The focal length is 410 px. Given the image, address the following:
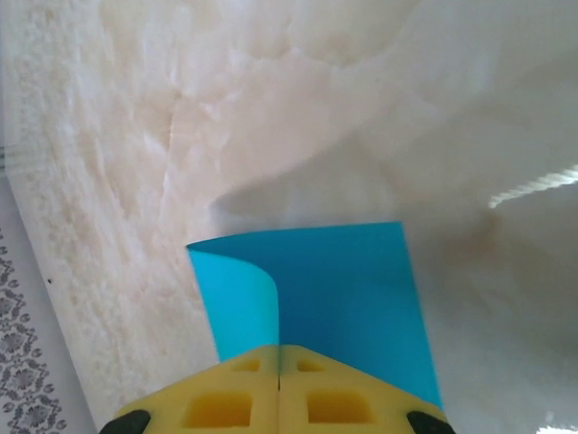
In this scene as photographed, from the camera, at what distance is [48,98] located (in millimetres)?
327

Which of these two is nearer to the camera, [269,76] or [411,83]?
[411,83]

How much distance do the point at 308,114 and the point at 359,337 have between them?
0.063 m

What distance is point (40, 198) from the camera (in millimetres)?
471

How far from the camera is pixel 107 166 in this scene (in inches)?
10.07

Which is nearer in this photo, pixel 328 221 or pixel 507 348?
pixel 507 348

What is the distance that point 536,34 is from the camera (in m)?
0.071

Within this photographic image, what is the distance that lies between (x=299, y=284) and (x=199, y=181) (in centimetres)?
7.7

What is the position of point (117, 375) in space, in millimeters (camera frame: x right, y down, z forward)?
(-169, 156, 399)

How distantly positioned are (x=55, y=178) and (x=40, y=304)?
0.360 meters

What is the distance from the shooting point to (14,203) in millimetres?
665

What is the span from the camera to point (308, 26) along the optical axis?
0.351ft

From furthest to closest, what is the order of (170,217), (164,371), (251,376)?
1. (164,371)
2. (170,217)
3. (251,376)

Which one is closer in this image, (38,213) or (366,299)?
(366,299)

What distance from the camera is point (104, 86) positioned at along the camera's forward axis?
0.737 feet

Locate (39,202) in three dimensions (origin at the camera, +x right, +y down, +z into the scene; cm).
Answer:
(-30.2, -1.7, 48.5)

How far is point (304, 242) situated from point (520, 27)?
2.97 inches

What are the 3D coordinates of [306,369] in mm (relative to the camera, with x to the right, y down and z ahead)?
(3, 30, 81)

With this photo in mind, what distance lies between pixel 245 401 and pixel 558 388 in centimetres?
6.4

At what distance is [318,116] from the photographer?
11.3 centimetres

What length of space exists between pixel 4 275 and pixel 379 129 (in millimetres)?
723

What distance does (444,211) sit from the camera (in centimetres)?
9.3

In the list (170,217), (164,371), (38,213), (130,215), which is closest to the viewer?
(170,217)
